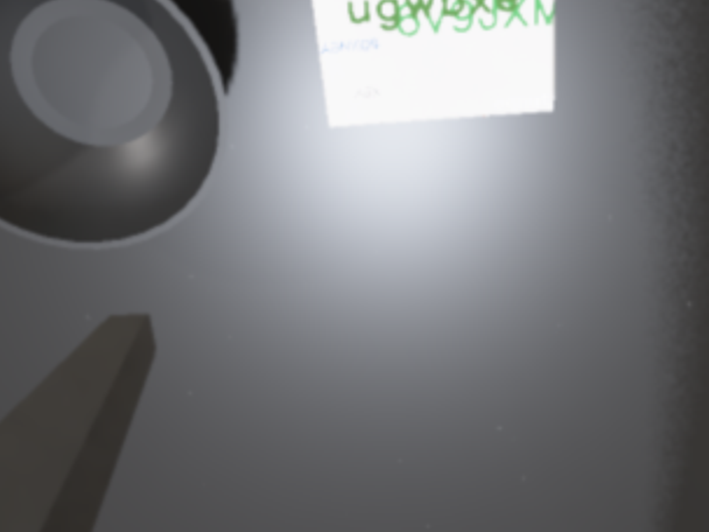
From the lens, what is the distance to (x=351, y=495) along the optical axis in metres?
0.484

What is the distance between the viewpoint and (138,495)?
0.490 m

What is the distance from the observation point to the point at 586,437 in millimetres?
456

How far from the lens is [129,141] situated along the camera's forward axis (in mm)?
372

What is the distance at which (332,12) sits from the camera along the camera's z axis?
0.877 ft

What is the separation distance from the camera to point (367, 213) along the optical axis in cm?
39.1

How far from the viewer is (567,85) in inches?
13.94

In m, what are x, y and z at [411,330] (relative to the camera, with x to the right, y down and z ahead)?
(0.027, 0.030, 0.424)

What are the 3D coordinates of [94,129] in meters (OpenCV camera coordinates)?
(-0.105, -0.056, 0.370)

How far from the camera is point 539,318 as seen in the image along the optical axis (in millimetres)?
417
